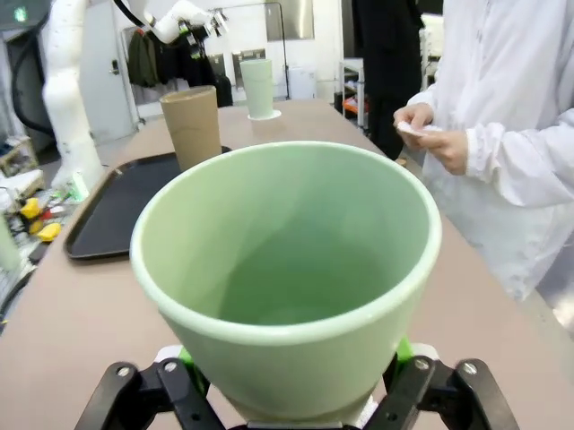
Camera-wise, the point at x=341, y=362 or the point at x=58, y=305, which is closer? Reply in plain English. Comparing the point at x=341, y=362 with the point at x=58, y=305, the nearer to the camera is the point at x=341, y=362.
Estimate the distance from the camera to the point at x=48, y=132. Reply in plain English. The distance from the camera to the point at x=48, y=132 is 30.1 in.
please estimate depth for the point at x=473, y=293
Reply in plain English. Relative to the camera, the point at x=473, y=293 sits at a depth of 11.6 in.
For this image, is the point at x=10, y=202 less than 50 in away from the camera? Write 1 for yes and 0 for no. 1
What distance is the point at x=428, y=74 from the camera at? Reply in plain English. From the lens, the point at x=428, y=74 is about 115.2 in away.
